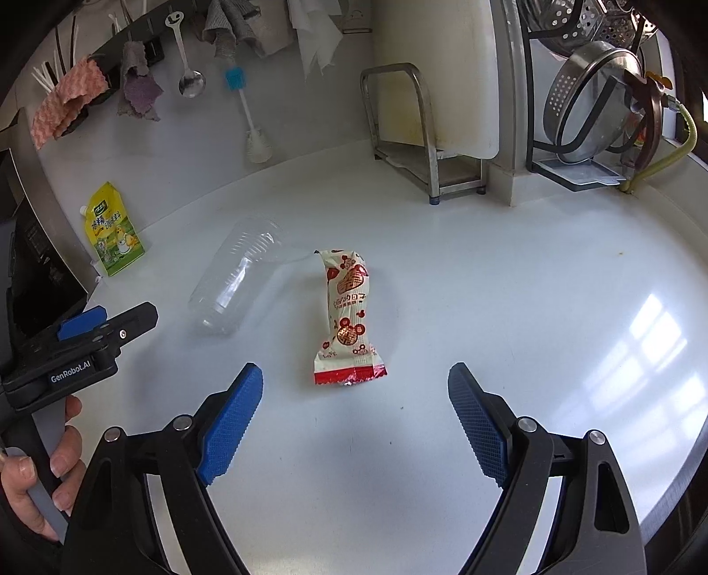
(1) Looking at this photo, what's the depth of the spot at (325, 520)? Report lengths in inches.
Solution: 4.4 inches
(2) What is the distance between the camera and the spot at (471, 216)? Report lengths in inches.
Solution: 10.5 inches
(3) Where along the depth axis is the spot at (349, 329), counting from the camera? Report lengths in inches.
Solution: 6.0 inches
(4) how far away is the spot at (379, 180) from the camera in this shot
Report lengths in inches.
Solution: 14.7 inches
